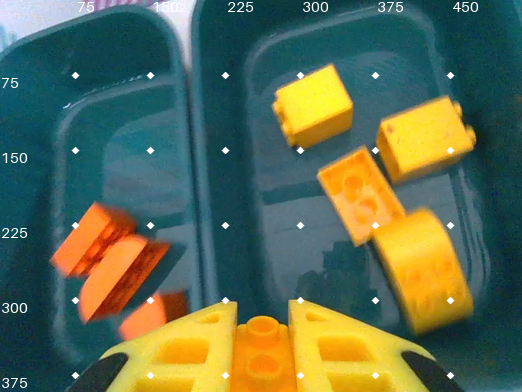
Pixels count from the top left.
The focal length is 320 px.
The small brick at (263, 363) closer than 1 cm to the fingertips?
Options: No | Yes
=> No
